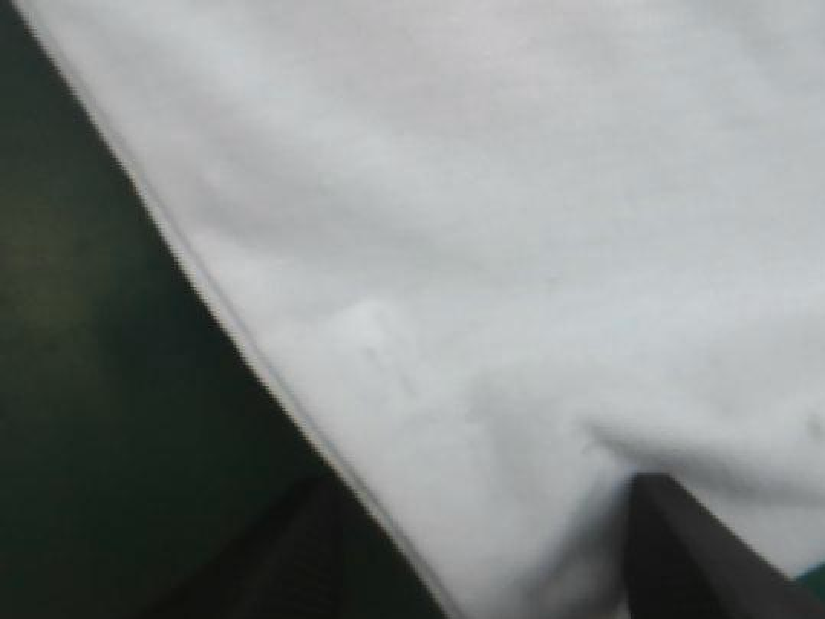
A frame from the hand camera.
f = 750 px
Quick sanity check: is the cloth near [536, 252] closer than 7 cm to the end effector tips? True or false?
true
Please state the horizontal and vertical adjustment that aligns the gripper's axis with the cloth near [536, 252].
right: 0.7 cm and up: 4.2 cm
